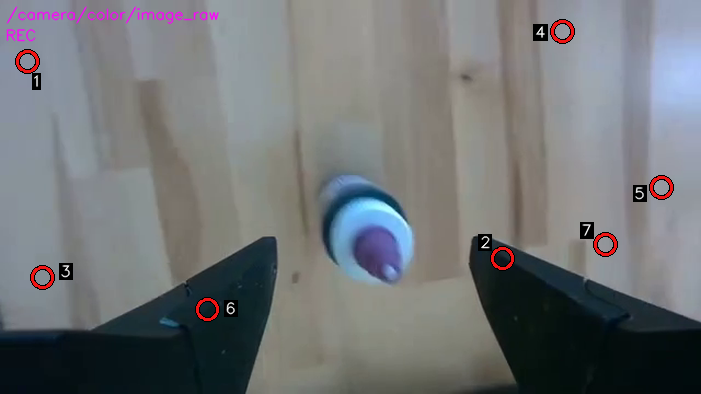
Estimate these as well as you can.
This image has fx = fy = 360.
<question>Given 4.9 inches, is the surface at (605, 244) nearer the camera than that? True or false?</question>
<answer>False.</answer>
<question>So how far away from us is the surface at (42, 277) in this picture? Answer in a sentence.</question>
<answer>Looking through the camera, the surface at (42, 277) is about 7.8 inches away.</answer>
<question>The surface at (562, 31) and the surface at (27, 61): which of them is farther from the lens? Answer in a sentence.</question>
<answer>Seen from the camera, of the surface at (562, 31) and the surface at (27, 61) the further one is the surface at (562, 31).</answer>
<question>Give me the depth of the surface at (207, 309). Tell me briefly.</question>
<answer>The surface at (207, 309) sits 2.5 inches from the camera.</answer>
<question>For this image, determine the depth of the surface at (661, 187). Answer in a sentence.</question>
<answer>The camera is separated from the surface at (661, 187) by 9.4 inches.</answer>
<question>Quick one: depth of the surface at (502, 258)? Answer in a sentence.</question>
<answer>From where the picture was taken, the surface at (502, 258) is about 3.6 inches away.</answer>
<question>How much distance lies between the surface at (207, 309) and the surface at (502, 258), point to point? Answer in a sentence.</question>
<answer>distance from the surface at (207, 309) to the surface at (502, 258) is roughly 2.8 inches</answer>
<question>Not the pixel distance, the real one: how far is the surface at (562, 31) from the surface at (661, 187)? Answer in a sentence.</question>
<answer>The real-world distance between the surface at (562, 31) and the surface at (661, 187) is approximately 5.0 inches.</answer>
